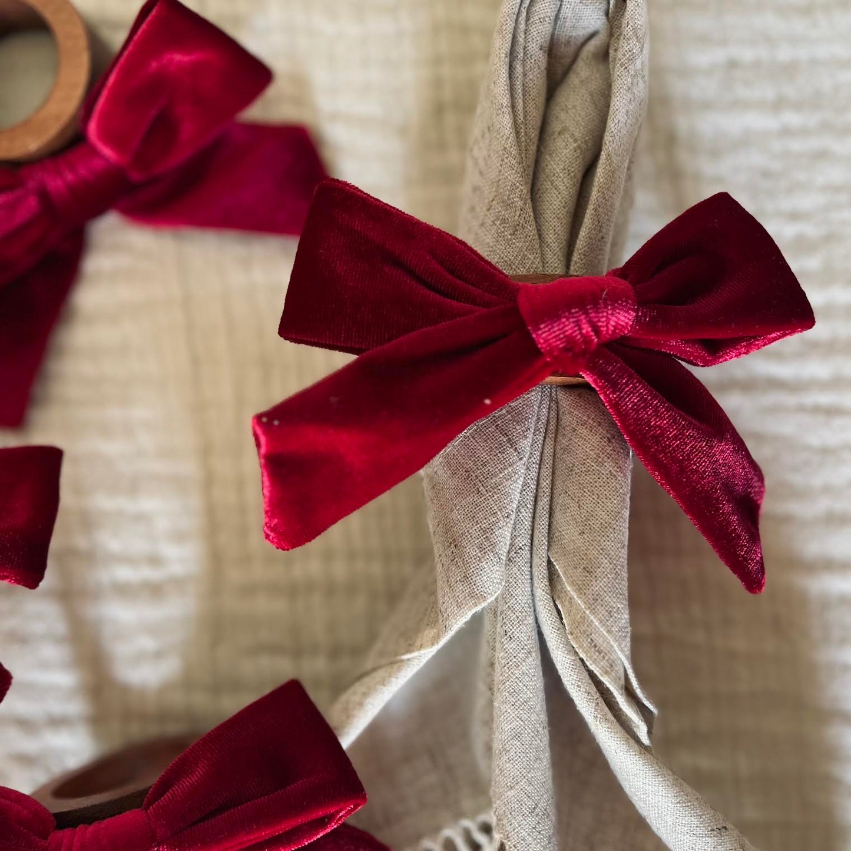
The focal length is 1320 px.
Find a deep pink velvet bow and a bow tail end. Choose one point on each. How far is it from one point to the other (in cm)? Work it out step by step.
Deep pink velvet bow: pixel (513, 346), depth ≈ 26.8 cm
Bow tail end: pixel (688, 451), depth ≈ 27.7 cm
Difference across the image ≈ 4.3 cm
Depth difference = 27.7 - 26.8 = 0.9 cm
Straight-line distance = sqrt(difference across the image^2 + depth difference^2) = sqrt(4.3^2 + 0.9^2) = 4.4 cm
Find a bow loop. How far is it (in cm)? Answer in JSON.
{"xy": [387, 295], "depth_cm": 27.9}
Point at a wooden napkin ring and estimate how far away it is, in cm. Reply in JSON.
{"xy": [109, 783], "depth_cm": 34.1}
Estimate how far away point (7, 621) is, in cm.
35.6
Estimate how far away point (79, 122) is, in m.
0.36
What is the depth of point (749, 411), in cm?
35.9
